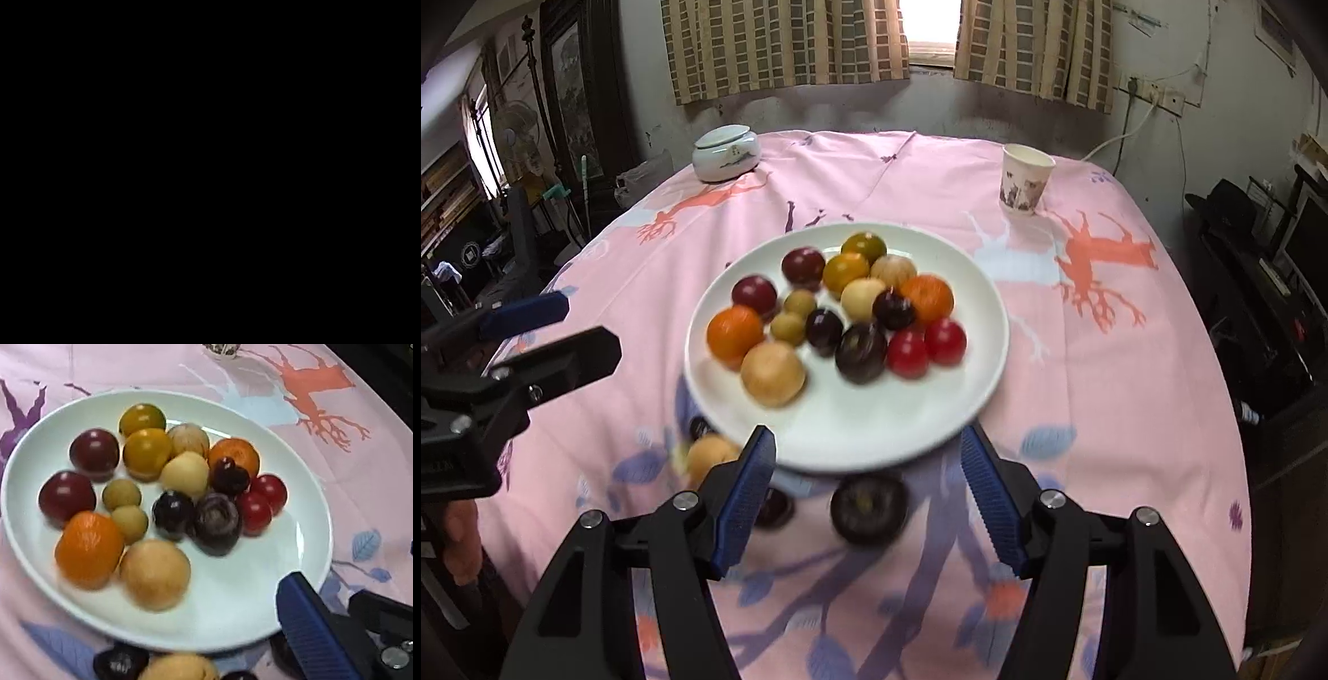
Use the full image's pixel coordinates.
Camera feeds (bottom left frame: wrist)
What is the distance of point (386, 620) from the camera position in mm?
154

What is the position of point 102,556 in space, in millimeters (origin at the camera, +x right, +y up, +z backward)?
(-62, -28, -232)

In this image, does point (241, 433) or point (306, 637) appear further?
point (241, 433)

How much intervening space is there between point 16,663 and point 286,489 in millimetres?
244

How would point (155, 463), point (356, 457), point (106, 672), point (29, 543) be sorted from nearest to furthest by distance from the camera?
point (106, 672) < point (29, 543) < point (155, 463) < point (356, 457)

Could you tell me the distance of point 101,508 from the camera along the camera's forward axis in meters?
0.296

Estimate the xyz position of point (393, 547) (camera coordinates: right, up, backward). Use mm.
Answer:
(181, -37, -350)

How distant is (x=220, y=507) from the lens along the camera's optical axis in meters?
0.290

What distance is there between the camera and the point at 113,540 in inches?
9.36

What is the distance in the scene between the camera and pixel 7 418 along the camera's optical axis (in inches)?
13.51

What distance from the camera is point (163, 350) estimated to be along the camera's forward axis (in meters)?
0.502

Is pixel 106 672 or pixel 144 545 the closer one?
pixel 106 672

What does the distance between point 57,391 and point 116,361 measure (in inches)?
4.11

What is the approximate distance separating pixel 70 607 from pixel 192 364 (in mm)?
379

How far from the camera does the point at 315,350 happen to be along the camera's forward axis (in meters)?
0.588

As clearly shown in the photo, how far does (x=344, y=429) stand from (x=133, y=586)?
34.6 cm

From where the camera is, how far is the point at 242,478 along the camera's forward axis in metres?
0.306
